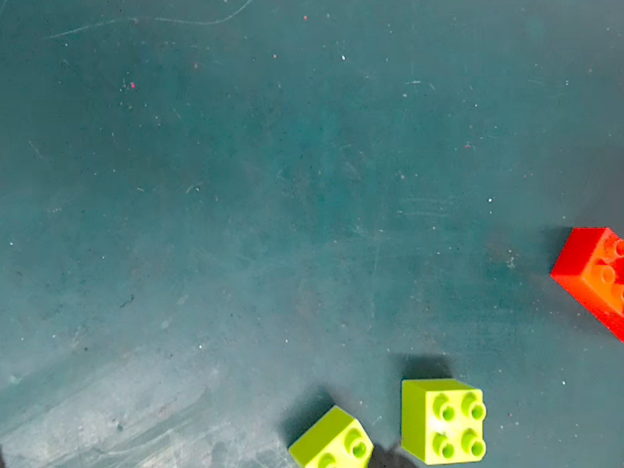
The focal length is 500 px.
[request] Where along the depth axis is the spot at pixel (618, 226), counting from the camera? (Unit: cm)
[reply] approx. 33.3 centimeters
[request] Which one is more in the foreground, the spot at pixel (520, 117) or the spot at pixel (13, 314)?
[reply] the spot at pixel (13, 314)
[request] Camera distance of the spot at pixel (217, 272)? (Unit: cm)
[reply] approx. 23.0 centimeters
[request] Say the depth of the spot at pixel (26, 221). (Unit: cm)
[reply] approx. 19.2 centimeters
